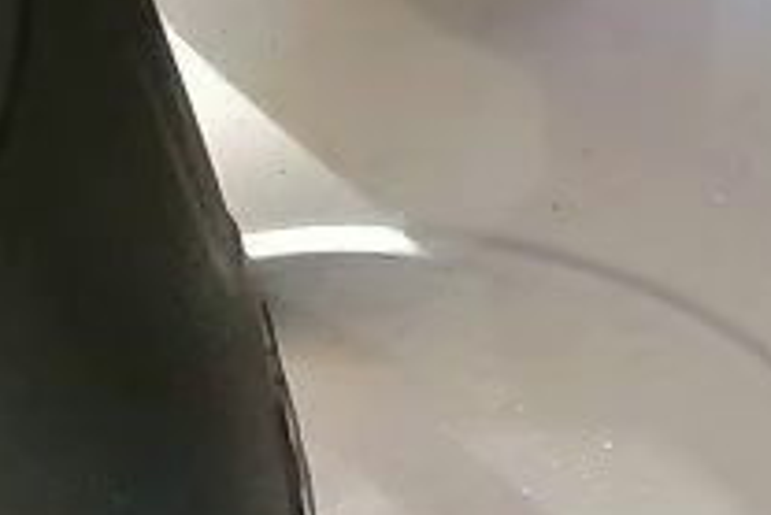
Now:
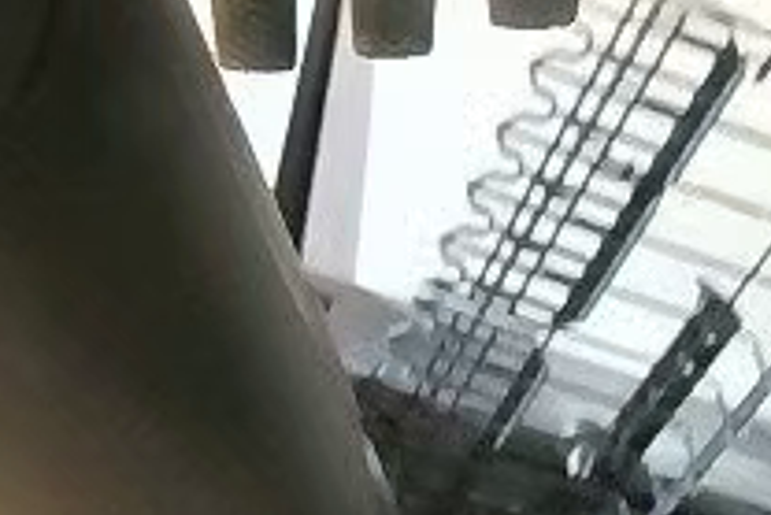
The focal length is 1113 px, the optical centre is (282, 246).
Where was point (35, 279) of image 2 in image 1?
on the gripper
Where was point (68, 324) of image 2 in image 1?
on the gripper
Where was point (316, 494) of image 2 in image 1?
on the gripper
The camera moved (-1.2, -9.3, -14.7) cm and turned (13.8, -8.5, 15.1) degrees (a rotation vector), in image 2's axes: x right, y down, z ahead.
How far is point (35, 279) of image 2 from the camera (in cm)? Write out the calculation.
Match in image 1: it moves with the camera, so can't triangulate
Estimated depth ≈ 6.2 cm
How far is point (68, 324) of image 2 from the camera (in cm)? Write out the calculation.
Match in image 1: it moves with the camera, so can't triangulate
Estimated depth ≈ 6.3 cm
